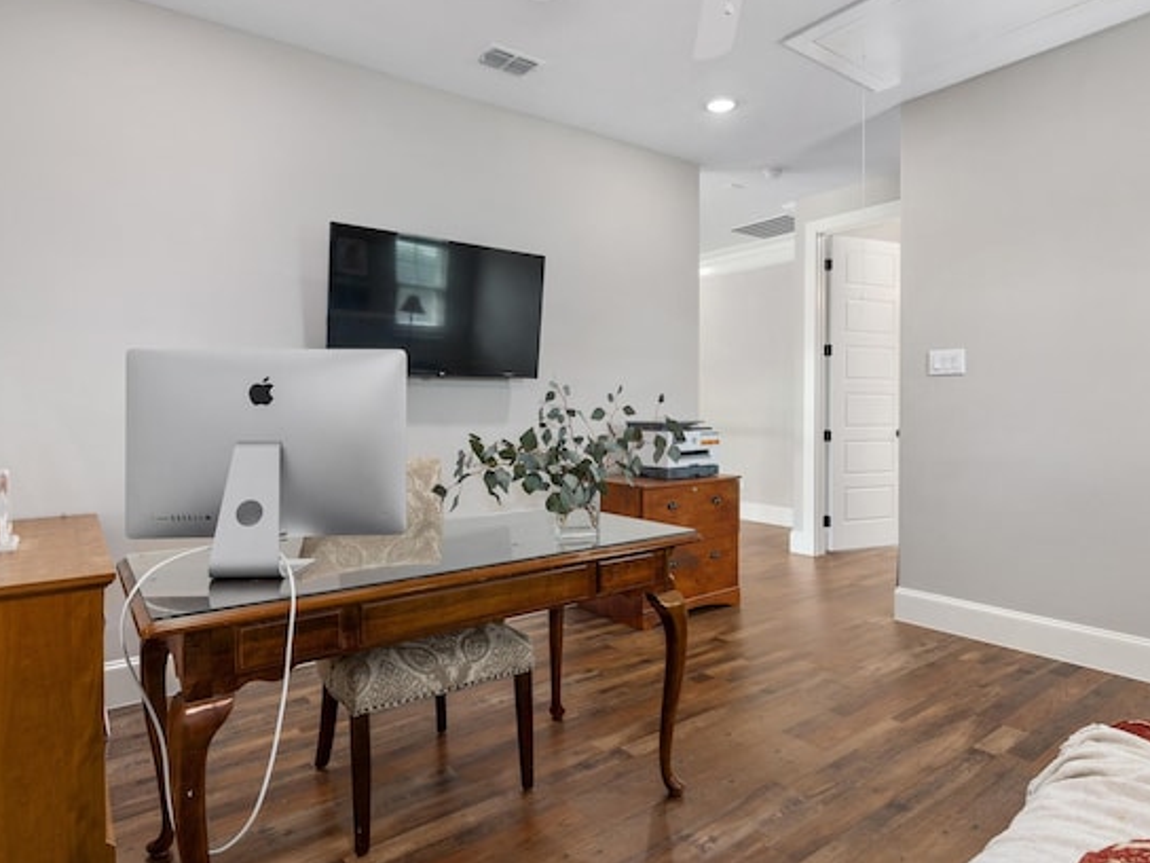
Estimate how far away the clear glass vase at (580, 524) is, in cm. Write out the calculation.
Endpoints: (596, 493), (596, 544)
True size ≈ 14.4 cm
Apparent size = 544 − 493 = 51 px
Focal length ≈ 690 px
Depth = focal length × true size / apparent size = 690 × 14.4 / 51 = 194.8 cm
